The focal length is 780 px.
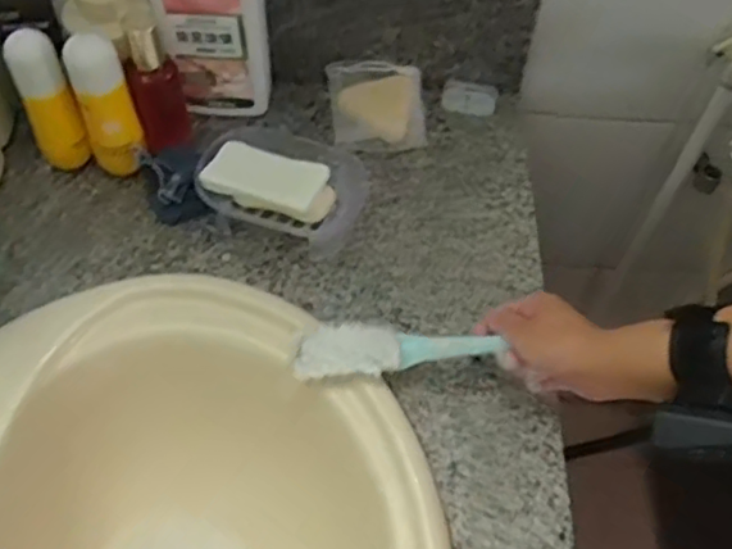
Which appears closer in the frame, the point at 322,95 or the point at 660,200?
the point at 322,95

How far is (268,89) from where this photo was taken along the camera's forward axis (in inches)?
31.17

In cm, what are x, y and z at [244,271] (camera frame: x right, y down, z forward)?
(-11.0, -0.3, 70.3)

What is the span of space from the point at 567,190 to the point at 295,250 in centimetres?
42.4

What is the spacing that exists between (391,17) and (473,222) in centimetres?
21.6

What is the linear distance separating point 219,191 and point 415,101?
0.23 meters

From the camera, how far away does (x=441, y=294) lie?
696 mm

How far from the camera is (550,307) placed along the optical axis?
0.60 m

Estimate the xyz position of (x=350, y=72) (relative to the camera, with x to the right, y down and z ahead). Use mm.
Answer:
(-16, -208, 800)

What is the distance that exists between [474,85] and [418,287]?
256mm

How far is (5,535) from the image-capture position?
600 millimetres

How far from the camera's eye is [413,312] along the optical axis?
0.69 m

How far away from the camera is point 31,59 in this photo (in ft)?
2.16

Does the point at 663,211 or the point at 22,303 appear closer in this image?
the point at 22,303

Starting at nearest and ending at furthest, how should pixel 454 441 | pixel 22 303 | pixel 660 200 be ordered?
pixel 454 441 → pixel 22 303 → pixel 660 200

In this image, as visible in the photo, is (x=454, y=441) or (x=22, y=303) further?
(x=22, y=303)

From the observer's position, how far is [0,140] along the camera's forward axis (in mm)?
747

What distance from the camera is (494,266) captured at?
716 millimetres

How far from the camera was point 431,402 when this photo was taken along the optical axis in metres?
0.64

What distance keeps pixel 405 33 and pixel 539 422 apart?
39.7cm

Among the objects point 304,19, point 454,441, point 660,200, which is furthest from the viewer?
point 660,200

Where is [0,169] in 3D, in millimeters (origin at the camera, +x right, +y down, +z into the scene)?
(-346, -99, 740)

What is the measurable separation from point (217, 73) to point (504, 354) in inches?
15.51
